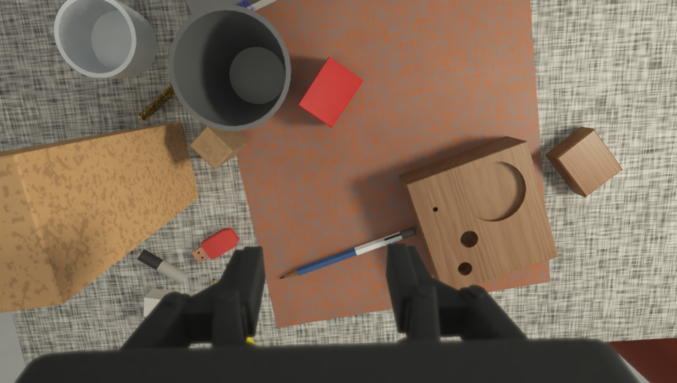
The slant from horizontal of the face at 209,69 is 83°.
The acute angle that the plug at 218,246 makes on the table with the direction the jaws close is 31°.
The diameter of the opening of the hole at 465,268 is 12 mm.
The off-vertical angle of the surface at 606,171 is 90°.
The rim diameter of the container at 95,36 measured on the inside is 51 mm.
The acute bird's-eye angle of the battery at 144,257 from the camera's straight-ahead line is 54°.
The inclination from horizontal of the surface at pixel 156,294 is 89°.
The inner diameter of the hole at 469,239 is 14 mm.
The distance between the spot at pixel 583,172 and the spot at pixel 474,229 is 104 mm.
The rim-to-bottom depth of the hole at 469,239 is 13 mm.
